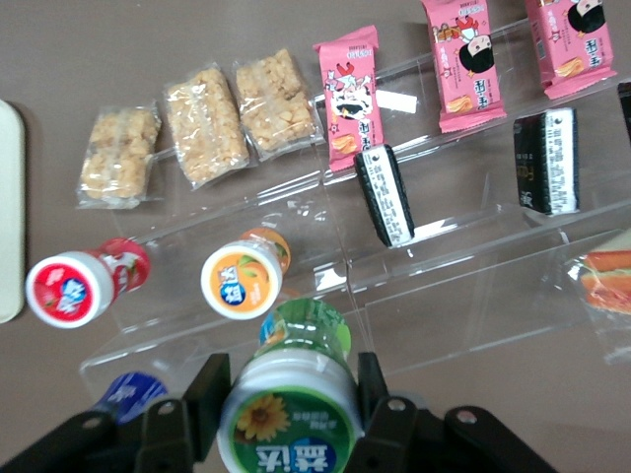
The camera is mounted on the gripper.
Please report the distance between the lens and the green gum at (289, 412). [cm] -> Maybe 13.3 centimeters.
Taking 25 centimeters as the threshold, is the surface at (481, 357) beyond it from the camera? Return a boolean. -> True
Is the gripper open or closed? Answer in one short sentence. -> The gripper is open, with its fingers apart on either side of a canister.
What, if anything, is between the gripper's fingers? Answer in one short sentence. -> A canister with a white lid and a green label showing a yellow flower is between the fingers.
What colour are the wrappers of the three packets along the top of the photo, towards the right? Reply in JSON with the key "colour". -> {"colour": "pink"}
how far away is the surface at (512, 208) from the camera in this shot
[cm] -> I'd say 40.7 centimeters.
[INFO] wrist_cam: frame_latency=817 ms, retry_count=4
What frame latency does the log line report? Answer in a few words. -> 817 ms
Which of these is closer to the viewer: the surface at (264, 140) or the surface at (483, 452)? -> The surface at (483, 452) is in front.
